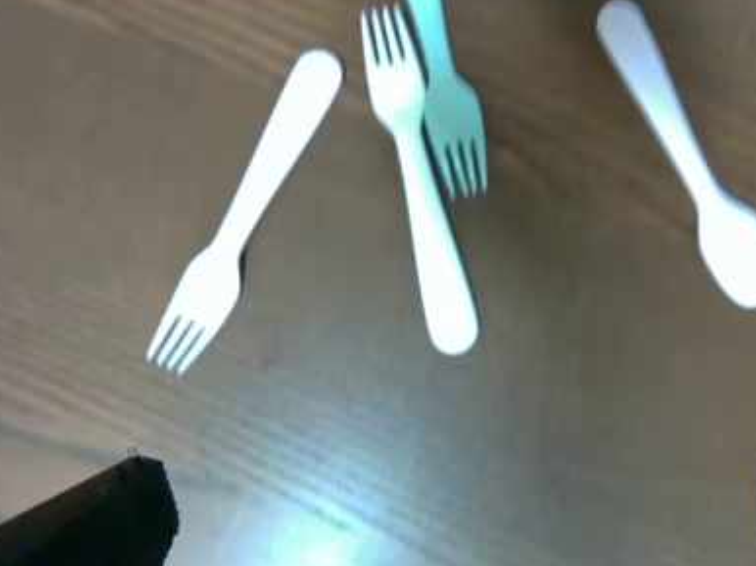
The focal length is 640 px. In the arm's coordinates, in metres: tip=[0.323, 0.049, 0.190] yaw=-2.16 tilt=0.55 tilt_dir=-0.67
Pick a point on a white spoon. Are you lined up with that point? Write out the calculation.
White spoon: at (737, 237)
Spot straight below the gripper: (436, 381)
Error right in the image ≈ 0.141 m
Error up in the image ≈ 0.069 m
Image right, in the arm's axes = (cos(yaw), sin(yaw)) = (cos(-2.16), sin(-2.16)) = (-0.556, -0.831)
Image up, in the arm's axes = (-sin(yaw), cos(yaw)) = (0.831, -0.556)
Move = error right × image right + error up × image up = 0.141 × (-0.556, -0.831) + 0.069 × (0.831, -0.556) = (-0.021, -0.156) m
Target = tip + move = (0.323, 0.049) + (-0.021, -0.156) = (0.302, -0.107) m
Distance to move = √((-0.021)² + (-0.156)²) = 0.157 m
Lined up (within 0.02 m)? 0.157 ≥ 0.02, so no
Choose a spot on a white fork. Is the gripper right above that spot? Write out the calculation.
White fork: at (206, 294)
Spot straight below the gripper: (436, 381)
Error right in the image ≈ -0.107 m
Error up in the image ≈ 0.039 m
Image right, in the arm's axes = (cos(yaw), sin(yaw)) = (cos(-2.16), sin(-2.16)) = (-0.556, -0.831)
Image up, in the arm's axes = (-sin(yaw), cos(yaw)) = (0.831, -0.556)
Move = error right × image right + error up × image up = -0.107 × (-0.556, -0.831) + 0.039 × (0.831, -0.556) = (0.092, 0.067) m
Target = tip + move = (0.323, 0.049) + (0.092, 0.067) = (0.415, 0.116) m
Distance to move = √(0.092² + 0.067²) = 0.114 m
Lined up (within 0.02 m)? 0.114 ≥ 0.02, so no
